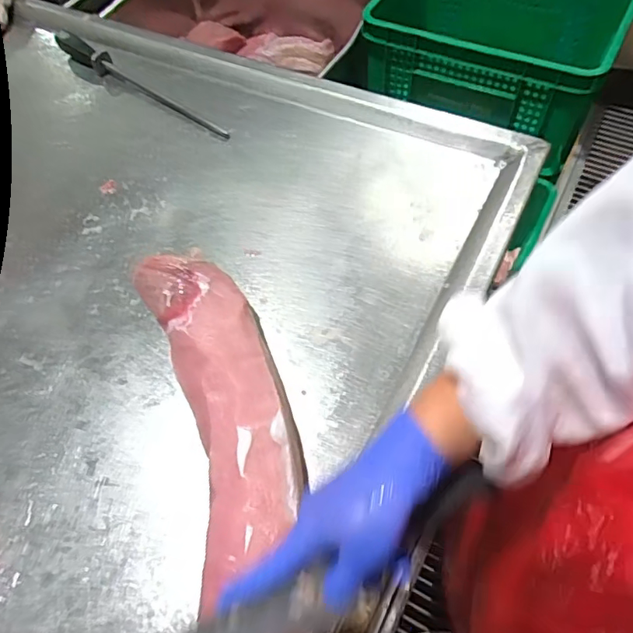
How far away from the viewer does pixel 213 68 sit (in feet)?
2.86

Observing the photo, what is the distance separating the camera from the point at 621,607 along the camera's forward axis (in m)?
0.26

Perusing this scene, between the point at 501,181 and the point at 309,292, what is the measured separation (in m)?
0.31

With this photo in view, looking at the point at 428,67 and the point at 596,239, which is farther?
the point at 428,67

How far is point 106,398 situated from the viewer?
1.967 ft

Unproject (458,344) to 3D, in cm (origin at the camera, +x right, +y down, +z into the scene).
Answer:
(9.5, 1.8, 34.1)

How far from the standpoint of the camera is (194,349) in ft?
1.83

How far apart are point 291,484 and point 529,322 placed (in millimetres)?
274

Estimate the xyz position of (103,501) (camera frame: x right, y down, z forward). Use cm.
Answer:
(-22.7, 19.6, 54.3)

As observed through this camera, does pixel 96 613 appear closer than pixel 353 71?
Yes

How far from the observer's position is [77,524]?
53.3cm

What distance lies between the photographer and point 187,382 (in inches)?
22.11

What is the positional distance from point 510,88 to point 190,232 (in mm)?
774

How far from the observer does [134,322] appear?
651 millimetres

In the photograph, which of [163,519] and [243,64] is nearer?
[163,519]

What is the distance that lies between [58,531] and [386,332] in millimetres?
415

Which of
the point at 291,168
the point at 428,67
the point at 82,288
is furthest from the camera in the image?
the point at 428,67

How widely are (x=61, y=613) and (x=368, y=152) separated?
2.245ft

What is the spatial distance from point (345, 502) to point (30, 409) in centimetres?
44.3

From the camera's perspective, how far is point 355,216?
71.3 cm

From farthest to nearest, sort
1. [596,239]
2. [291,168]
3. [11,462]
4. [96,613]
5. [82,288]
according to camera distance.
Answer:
1. [291,168]
2. [82,288]
3. [11,462]
4. [96,613]
5. [596,239]

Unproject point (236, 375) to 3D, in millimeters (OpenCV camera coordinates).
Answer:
(-85, 63, 538)

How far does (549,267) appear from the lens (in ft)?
1.02
